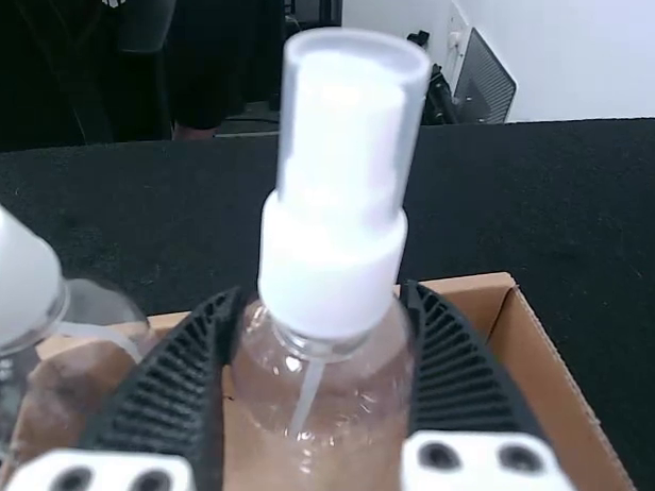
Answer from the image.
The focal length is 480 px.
> What depth would a depth sensor at the camera report for the cardboard box at <520, 314>? Use mm. Tell me briefly.
Looks like 210 mm.
> Checking: how far is pixel <330, 349> from my camera right now? Use mm. Answer in a sentence.
Pixel <330, 349> sits about 104 mm away.
> Depth ordering question: pixel <565, 238> in front of pixel <535, 454> relative to the camera?
No.
> From the viewpoint of this shot, is pixel <510, 435> under 200 mm away?
Yes.
